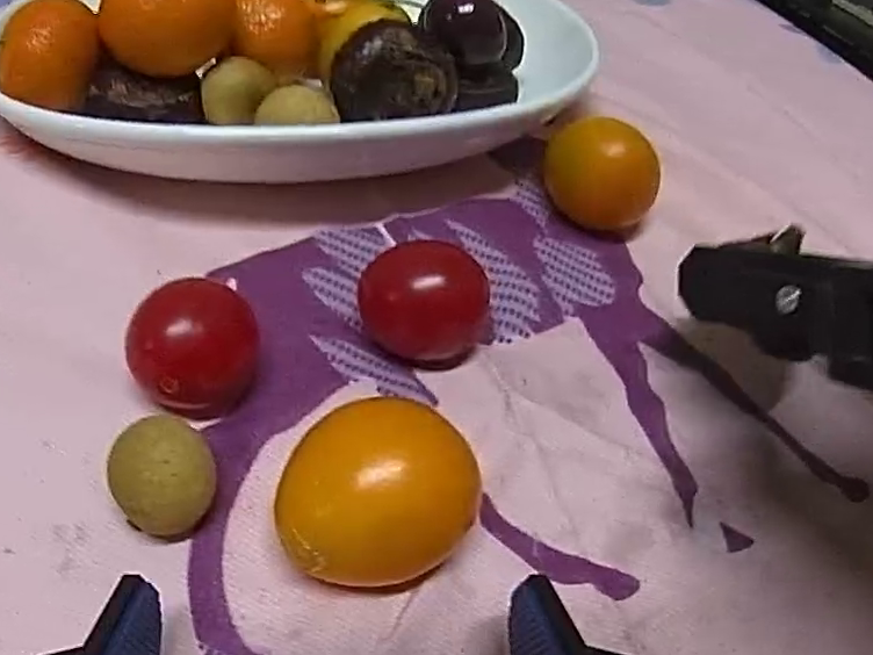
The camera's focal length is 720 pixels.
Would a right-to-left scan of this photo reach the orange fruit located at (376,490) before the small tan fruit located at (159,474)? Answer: Yes
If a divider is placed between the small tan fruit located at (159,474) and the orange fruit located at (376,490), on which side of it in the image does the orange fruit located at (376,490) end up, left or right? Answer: Right
